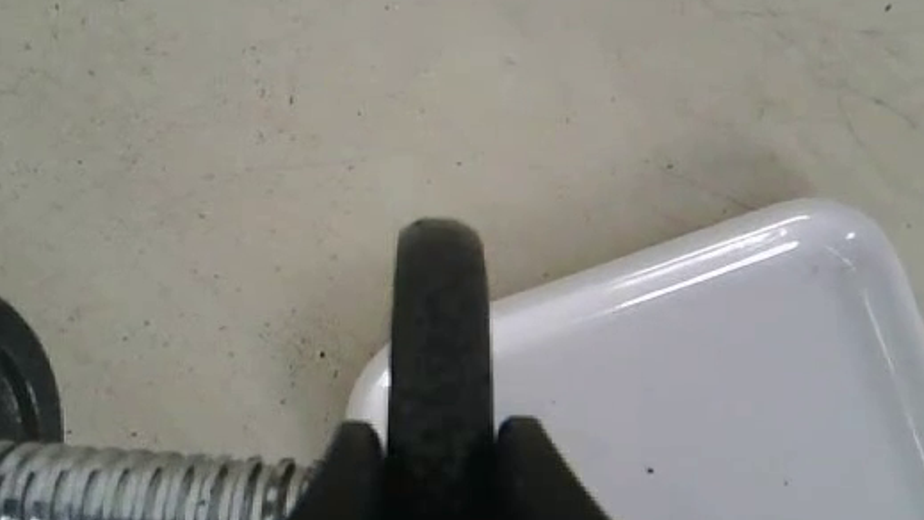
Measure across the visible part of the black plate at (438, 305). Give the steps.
Real size ≈ 1.2 cm
Edges: (385, 465), (490, 468)
Size in the image = √((490 − 385)² + (468 − 465)²) = 105 px
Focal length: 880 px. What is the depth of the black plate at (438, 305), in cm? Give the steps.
Depth = focal length × real size ÷ size in the image = 880 × 1.2 ÷ 105 = 10.1 cm
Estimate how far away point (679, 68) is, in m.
0.31
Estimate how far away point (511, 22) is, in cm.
30.5
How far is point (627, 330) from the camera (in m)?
0.30
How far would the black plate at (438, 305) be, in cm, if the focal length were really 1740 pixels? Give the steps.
Depth = focal length × real size ÷ size in the image = 1740 × 1.2 ÷ 105 = 19.9 cm
